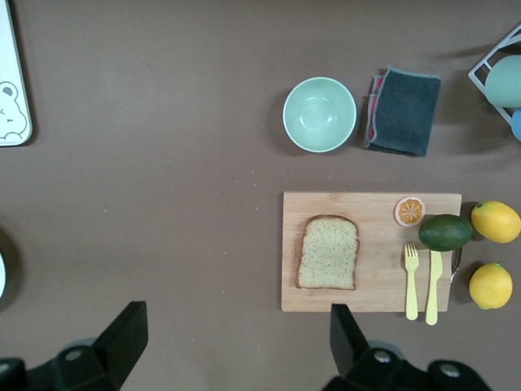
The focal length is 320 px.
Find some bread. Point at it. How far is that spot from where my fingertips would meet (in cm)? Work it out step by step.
Where the fingertips would meet: at (241, 311), depth ~ 16.4 cm
Bread: at (330, 240), depth ~ 57.6 cm
Forward = object depth - fingertip depth = 57.6 - 16.4 = 41.2 cm
Right of the fingertips ~ 13.4 cm
Down from the fingertips ~ 2.0 cm
Total distance = sqrt(forward**2 + right**2 + down**2) = sqrt(41.2**2 + 13.4**2 + 2.0**2) = 43.4 cm
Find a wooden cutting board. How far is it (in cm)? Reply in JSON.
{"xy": [380, 272], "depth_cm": 60.4}
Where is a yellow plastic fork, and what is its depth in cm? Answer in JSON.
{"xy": [409, 248], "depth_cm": 58.7}
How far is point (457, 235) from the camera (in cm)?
52.1
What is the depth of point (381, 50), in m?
0.54
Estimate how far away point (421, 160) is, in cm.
57.6
